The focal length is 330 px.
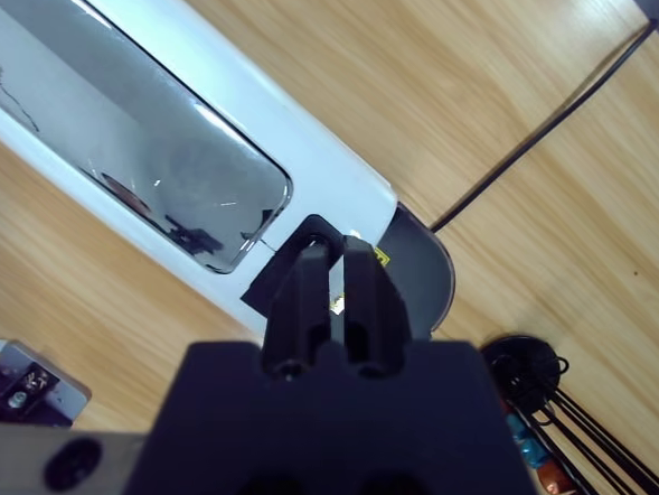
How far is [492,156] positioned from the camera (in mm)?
343

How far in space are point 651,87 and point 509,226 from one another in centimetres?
19.7

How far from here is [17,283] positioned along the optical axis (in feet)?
1.162

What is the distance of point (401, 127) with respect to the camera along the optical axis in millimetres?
336

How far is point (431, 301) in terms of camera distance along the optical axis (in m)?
0.192

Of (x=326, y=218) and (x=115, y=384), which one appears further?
(x=115, y=384)

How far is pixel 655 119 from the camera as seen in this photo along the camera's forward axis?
0.338 metres

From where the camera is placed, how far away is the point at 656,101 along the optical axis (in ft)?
1.098

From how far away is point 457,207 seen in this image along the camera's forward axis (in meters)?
0.348

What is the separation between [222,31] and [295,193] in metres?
0.271

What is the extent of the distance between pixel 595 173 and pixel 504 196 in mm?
99

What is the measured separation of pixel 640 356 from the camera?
1.279 ft

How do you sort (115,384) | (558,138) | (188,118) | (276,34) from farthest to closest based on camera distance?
(115,384) > (558,138) > (276,34) > (188,118)

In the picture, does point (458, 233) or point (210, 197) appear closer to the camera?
point (210, 197)

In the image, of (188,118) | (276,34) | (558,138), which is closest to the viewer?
(188,118)

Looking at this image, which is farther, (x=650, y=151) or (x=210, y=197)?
(x=650, y=151)

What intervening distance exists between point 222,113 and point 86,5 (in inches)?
2.33

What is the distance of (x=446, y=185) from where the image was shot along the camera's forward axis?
0.347 m

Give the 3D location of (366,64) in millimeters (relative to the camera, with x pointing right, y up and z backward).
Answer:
(35, 174, -325)

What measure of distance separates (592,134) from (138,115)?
407 millimetres

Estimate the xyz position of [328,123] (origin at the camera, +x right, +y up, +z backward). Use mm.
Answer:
(-1, 122, -334)

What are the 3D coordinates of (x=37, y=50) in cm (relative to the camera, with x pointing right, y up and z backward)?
(-10.6, 7.1, -12.0)

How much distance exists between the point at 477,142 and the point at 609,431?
410 millimetres
